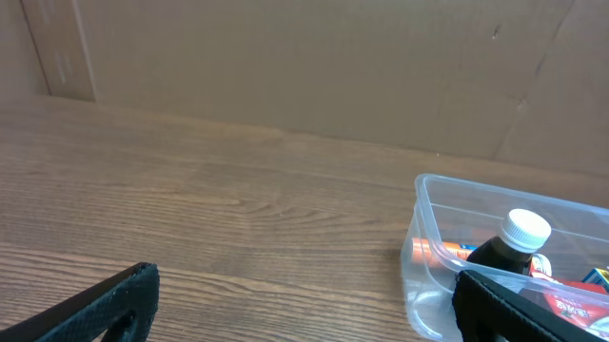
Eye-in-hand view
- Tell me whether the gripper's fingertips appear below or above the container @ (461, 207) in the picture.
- In the picture, the gripper's fingertips are below the container @ (461, 207).
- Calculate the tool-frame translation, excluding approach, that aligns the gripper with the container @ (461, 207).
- Aligning the claw with the container @ (461, 207) in gripper coordinates takes 0.164 m to the right and 0.104 m down.
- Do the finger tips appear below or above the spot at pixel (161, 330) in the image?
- In the image, the finger tips are above the spot at pixel (161, 330).
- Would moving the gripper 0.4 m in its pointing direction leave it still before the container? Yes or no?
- no
